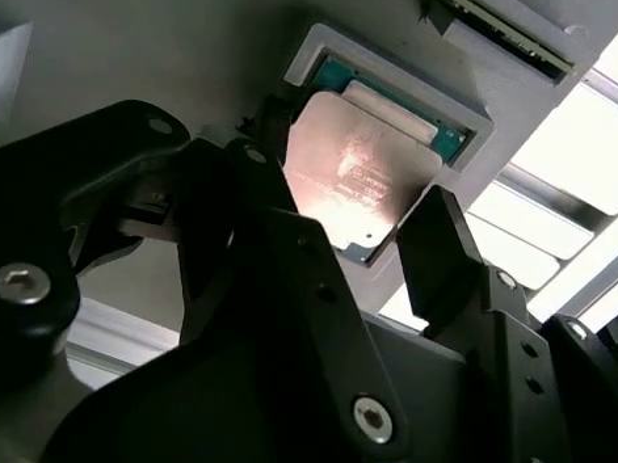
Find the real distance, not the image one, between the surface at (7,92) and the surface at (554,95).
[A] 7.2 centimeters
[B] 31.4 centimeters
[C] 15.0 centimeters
[C]

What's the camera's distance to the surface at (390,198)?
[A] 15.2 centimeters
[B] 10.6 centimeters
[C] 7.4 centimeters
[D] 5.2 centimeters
[A]

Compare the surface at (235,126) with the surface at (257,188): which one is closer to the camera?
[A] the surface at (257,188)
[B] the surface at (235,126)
[A]

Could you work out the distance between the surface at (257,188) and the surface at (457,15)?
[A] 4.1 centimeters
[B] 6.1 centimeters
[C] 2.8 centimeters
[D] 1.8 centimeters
[B]

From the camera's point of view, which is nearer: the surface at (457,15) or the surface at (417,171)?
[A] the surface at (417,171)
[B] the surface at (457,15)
[B]

